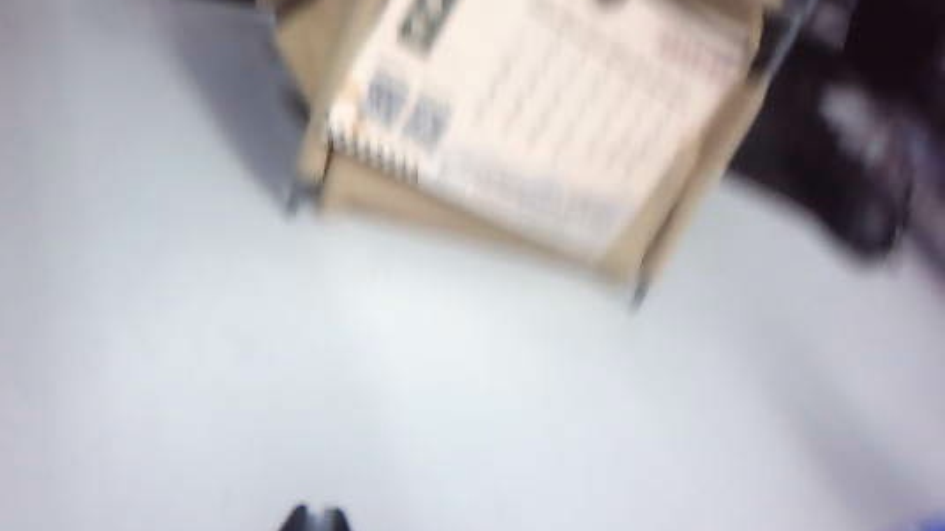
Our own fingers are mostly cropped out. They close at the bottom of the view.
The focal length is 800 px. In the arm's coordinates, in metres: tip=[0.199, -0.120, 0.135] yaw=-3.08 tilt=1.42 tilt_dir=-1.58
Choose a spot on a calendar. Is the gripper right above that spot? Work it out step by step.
Calendar: at (522, 74)
Where the gripper would land: below the picture
Offset right in the picture ≈ 0.084 m
Offset up in the picture ≈ 0.234 m
Picture right, in the arm's axes = (cos(yaw), sin(yaw)) = (cos(-3.08), sin(-3.08)) = (-0.998, -0.062)
Picture up, in the arm's axes = (-sin(yaw), cos(yaw)) = (0.062, -0.998)
Move = offset right × picture right + offset up × picture up = 0.084 × (-0.998, -0.062) + 0.234 × (0.062, -0.998) = (-0.069, -0.239) m
Goal = tip + move = (0.199, -0.120) + (-0.069, -0.239) = (0.130, -0.359) m
Length of the move = √((-0.069)² + (-0.239)²) = 0.249 m
Lined up (within 0.02 m)? 0.249 ≥ 0.02, so no
